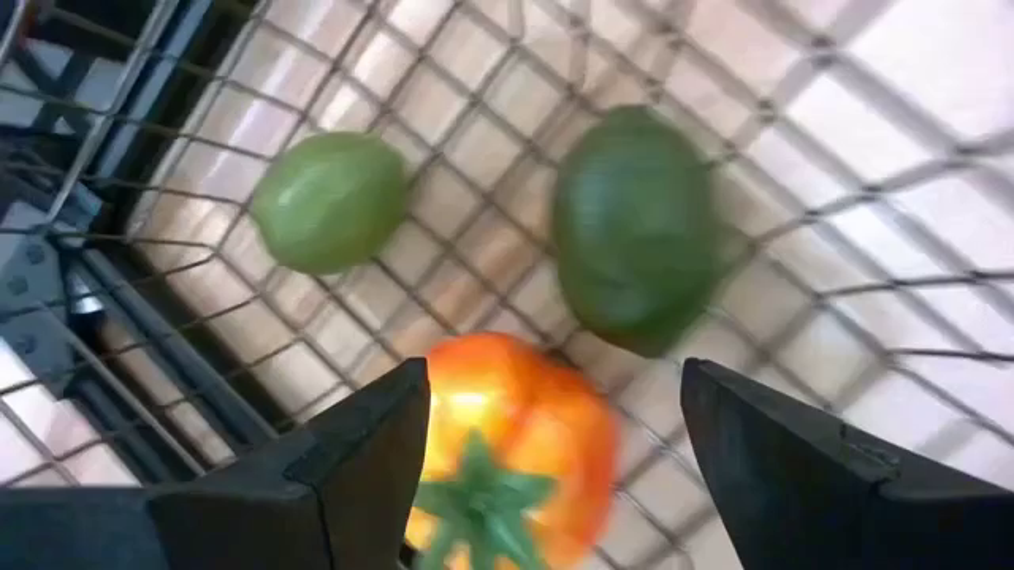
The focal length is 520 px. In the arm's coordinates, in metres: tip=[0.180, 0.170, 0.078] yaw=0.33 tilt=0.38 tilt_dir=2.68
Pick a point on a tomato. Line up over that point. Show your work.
Tomato: at (512, 398)
Going straight down, the gripper lands at: (588, 341)
Offset right in the image ≈ -0.020 m
Offset up in the image ≈ -0.015 m
Image right, in the arm's axes = (cos(yaw), sin(yaw)) = (cos(0.33), sin(0.33)) = (0.946, 0.324)
Image up, in the arm's axes = (-sin(yaw), cos(yaw)) = (-0.324, 0.946)
Move = offset right × image right + offset up × image up = -0.020 × (0.946, 0.324) + (-0.015) × (-0.324, 0.946) = (-0.014, -0.021) m
New position = tip + move = (0.180, 0.170) + (-0.014, -0.021) = (0.166, 0.149) m
Length of the move = √((-0.014)² + (-0.021)²) = 0.025 m
Lined up to begin with (within 0.02 m)? 0.025 ≥ 0.02, so no
